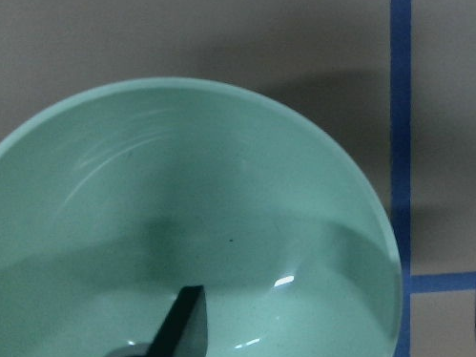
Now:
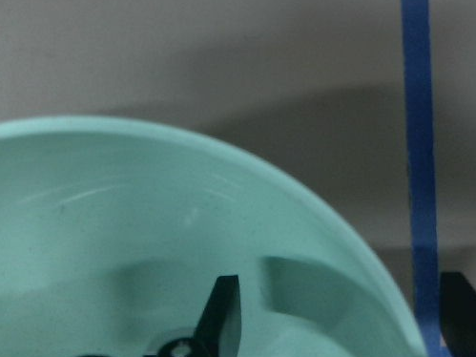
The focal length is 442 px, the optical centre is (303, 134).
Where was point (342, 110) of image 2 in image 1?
[342, 89]
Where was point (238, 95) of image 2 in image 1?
[262, 74]
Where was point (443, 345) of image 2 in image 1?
[412, 274]
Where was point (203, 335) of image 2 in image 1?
on the gripper
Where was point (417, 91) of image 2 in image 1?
[399, 76]
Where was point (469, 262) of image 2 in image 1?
[434, 211]
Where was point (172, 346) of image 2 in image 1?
on the gripper
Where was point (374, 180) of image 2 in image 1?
[363, 145]
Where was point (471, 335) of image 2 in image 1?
on the gripper
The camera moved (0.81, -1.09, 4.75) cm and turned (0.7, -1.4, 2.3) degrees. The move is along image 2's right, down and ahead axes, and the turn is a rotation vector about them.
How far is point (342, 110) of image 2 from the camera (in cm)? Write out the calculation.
Same point in image 1: (342, 89)
Lens distortion: small
Corrected for the turn = (342, 89) rotated by (-0.7, 1.4, -2.3) degrees = (351, 93)
Shift in y = 93 - 110 = -17 px
Pixels from centre = 93 - 134 = -41 px
Depth = (focal length · move down - pixels from centre · move ahead) / shift = (442 · (-1.09) - (-41) · 4.75) / (-17) = (-481.78 - (-194.75)) / (-17) = -287.03 / (-17) = 16.9 cm
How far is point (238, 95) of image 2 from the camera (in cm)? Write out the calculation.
Same point in image 1: (262, 74)
Lens distortion: small
Corrected for the turn = (262, 74) rotated by (-0.7, 1.4, -2.3) degrees = (271, 81)
Shift in x = 271 - 238 = 33 px
Pixels from centre = 271 - 303 = -32 px
Depth = (focal length · move right - pixels from centre · move ahead) / shift = (442 · 0.81 - (-32) · 4.75) / 33 = (358.02 - (-152)) / 33 = 510.02 / 33 = 15.5 cm
